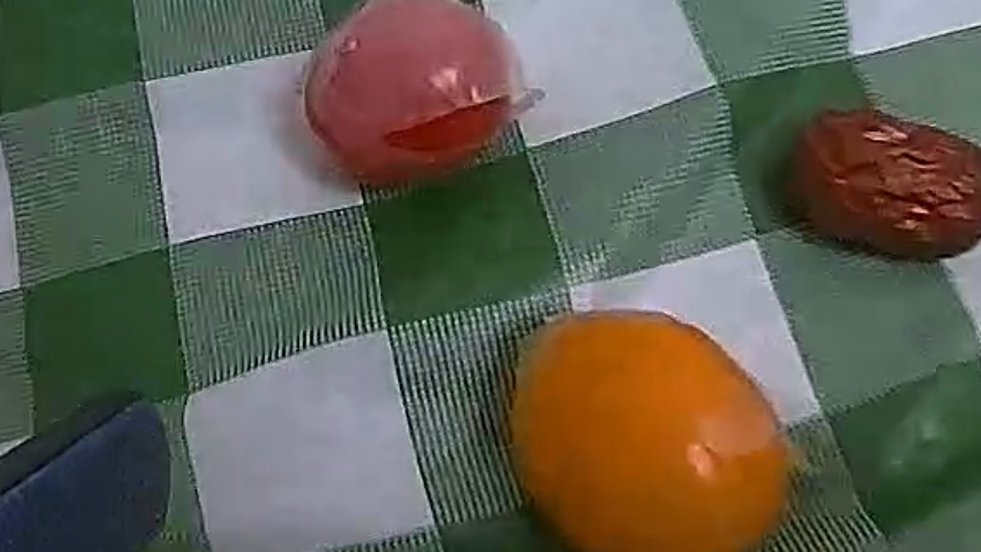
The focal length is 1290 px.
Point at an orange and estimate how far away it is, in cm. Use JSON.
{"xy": [646, 440], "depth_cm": 16.3}
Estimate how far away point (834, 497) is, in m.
0.182
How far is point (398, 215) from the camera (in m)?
0.205
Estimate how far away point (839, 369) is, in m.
0.192
